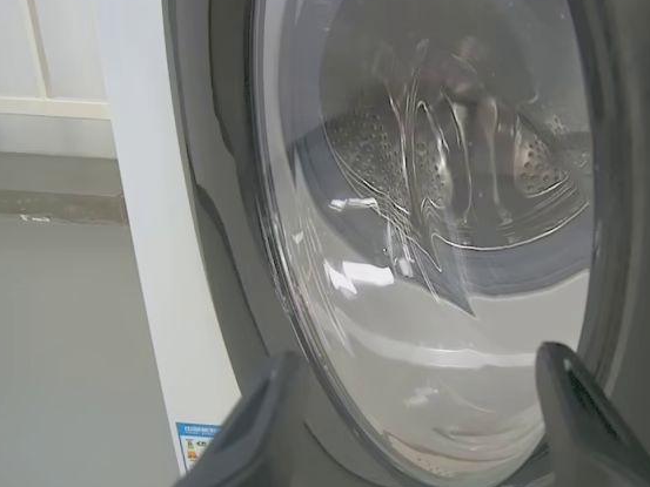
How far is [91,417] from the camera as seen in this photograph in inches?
31.66

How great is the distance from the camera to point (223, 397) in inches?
22.64

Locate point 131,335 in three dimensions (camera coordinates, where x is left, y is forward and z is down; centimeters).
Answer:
(29.7, 97.0, 14.5)

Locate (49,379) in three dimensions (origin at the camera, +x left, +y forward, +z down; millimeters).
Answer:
(375, 876, 191)

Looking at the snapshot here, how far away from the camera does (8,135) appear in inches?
61.90

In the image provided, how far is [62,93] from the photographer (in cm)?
140.6

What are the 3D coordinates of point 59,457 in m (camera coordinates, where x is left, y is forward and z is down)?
(0.311, 0.745, 0.256)

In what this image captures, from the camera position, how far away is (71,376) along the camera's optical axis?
883 millimetres

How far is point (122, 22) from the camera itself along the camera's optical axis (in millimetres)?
440

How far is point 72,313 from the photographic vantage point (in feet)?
3.37

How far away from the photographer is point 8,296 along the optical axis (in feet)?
3.57

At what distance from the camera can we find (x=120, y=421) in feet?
2.60
